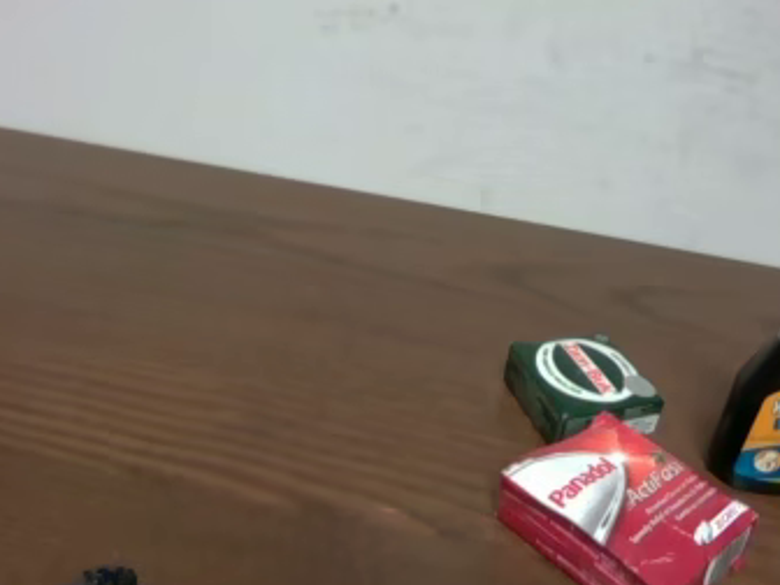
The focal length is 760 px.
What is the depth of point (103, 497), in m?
0.312
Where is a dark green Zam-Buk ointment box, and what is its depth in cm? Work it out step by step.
Pixel: (576, 381)
Opposite edges: (515, 393), (651, 385)
Span in pixels = sqrt((651 - 515)**2 + (393 - 385)**2) = 136 px
Physical span ~ 7.2 cm
Distance from the camera = focal length * physical span / span in pixels = 760 * 7.2 / 136 = 40.2 cm
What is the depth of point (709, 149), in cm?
56.5
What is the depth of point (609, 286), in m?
0.543
